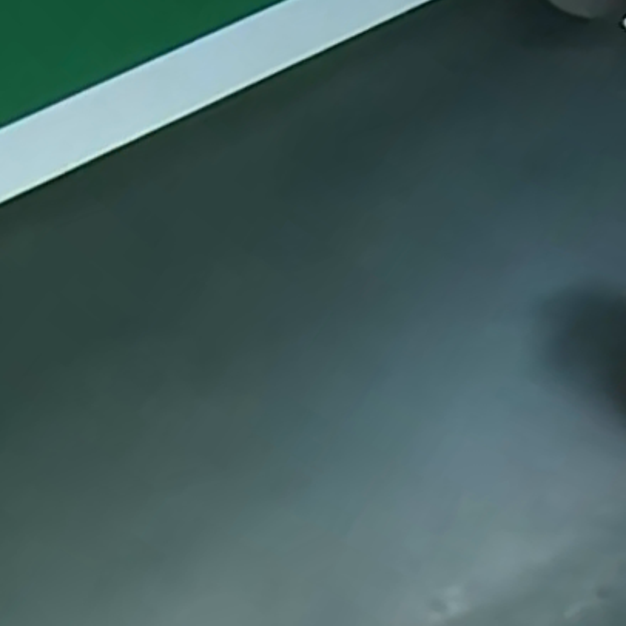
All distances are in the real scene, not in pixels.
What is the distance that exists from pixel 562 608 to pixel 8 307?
0.857 ft

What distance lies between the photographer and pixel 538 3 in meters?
0.49

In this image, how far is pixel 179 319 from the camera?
43.0 cm

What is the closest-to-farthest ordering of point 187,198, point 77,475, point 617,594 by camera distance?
point 617,594 → point 77,475 → point 187,198

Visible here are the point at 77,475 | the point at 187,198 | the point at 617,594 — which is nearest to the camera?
the point at 617,594

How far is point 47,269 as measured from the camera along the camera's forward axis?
416mm

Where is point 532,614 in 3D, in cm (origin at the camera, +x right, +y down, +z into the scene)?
(8.0, 11.0, 34.2)

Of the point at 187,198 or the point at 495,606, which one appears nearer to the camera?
the point at 495,606

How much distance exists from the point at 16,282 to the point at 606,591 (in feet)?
0.90

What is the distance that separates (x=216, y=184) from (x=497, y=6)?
0.17 metres

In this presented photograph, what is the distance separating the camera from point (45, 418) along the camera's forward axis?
1.303 feet

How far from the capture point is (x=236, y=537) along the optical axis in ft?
1.23

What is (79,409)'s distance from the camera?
404 mm

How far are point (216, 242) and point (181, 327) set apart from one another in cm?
4.4

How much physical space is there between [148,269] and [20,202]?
6.5cm

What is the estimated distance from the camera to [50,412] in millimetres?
400

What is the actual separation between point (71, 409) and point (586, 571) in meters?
0.22

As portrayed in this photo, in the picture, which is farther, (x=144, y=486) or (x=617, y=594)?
(x=144, y=486)

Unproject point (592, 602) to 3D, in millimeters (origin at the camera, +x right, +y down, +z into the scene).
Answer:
(102, 105, 342)

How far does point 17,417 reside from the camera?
39.6 cm

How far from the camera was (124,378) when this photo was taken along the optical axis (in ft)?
1.36

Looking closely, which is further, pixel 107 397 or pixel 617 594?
pixel 107 397

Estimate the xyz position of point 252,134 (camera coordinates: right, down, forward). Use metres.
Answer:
(-0.030, -0.085, 0.446)
